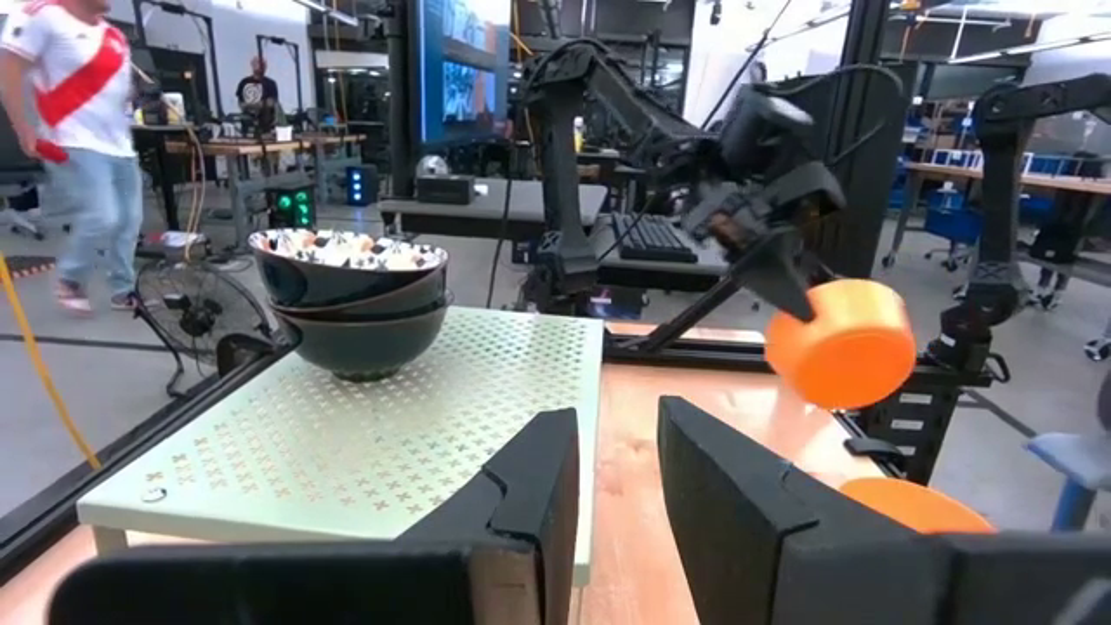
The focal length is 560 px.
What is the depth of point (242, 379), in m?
0.677
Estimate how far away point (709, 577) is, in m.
0.079
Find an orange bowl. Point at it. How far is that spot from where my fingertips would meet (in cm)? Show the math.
Where the fingertips would meet: at (612, 416), depth: about 11.0 cm
Orange bowl: at (842, 356), depth: about 46.3 cm
Ahead = object depth - fingertip depth = 46.3 - 11.0 = 35.3 cm
Right of the fingertips: about 22.4 cm
Down from the fingertips: about 1.3 cm
Distance = sqrt(ahead^2 + right^2 + down^2) = sqrt(35.3^2 + 22.4^2 + 1.3^2) = 41.8 cm
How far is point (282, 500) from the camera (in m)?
0.261
